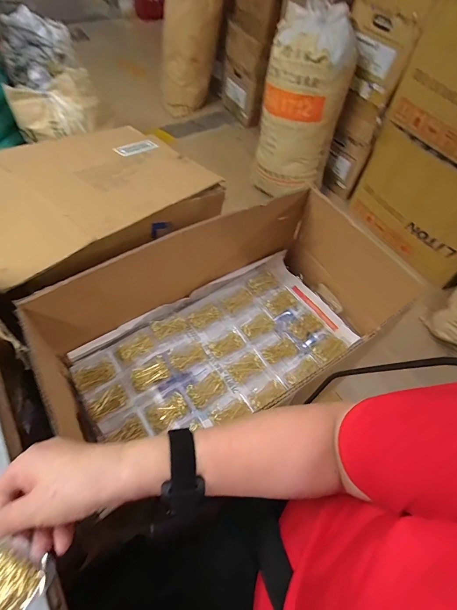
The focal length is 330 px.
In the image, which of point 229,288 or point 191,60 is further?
point 191,60

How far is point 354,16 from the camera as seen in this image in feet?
4.773

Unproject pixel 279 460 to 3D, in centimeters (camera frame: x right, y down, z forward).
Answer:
(4.5, 13.8, 29.2)

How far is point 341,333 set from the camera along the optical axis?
75.6 centimetres

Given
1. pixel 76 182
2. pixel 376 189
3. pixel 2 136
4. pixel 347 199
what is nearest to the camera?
pixel 76 182

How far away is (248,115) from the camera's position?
2.369 m

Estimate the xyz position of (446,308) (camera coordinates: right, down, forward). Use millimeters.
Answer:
(915, 16, 1386)

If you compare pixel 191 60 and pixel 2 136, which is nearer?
pixel 2 136

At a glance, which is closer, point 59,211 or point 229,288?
point 59,211

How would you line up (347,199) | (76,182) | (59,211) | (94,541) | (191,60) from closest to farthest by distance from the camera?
(94,541) → (59,211) → (76,182) → (347,199) → (191,60)

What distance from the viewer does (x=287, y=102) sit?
1495mm

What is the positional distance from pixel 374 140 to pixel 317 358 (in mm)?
1445

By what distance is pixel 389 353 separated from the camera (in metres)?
1.367

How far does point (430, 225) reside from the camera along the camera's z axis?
1.474m

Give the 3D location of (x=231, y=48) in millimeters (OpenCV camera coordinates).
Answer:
(20, -1762, 2270)

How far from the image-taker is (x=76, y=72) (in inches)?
43.89

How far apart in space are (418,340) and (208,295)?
3.397 ft

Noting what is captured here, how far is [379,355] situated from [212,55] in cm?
235.1

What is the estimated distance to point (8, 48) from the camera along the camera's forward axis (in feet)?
4.167

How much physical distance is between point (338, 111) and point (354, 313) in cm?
122.9

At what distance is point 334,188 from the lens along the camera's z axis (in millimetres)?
1980

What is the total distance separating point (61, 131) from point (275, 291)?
97.2 centimetres

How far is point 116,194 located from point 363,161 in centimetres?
153.0
